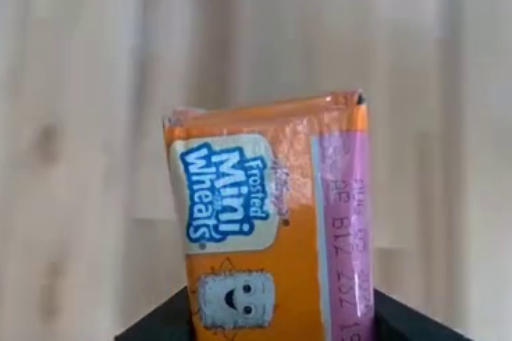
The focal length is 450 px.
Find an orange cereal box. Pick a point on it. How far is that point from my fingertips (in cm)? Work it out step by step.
Where the fingertips would meet: at (281, 300), depth: about 10.9 cm
Orange cereal box: at (267, 162), depth: about 8.4 cm
Forward = object depth - fingertip depth = 8.4 - 10.9 = -2.5 cm
Right of the fingertips: about -0.5 cm
Down from the fingertips: about -3.0 cm
Distance = sqrt(forward^2 + right^2 + down^2) = sqrt((-2.5)^2 + (-0.5)^2 + (-3.0)^2) = 3.9 cm
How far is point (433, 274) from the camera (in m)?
0.410
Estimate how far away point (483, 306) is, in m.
0.370
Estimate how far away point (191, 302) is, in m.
0.085
